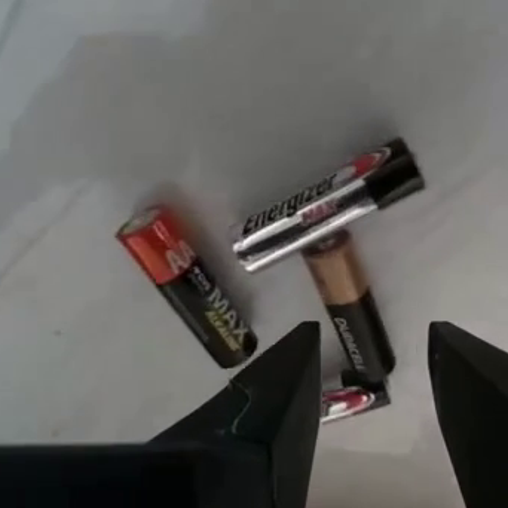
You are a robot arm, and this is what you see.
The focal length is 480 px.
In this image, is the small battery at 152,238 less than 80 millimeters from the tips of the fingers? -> Yes.
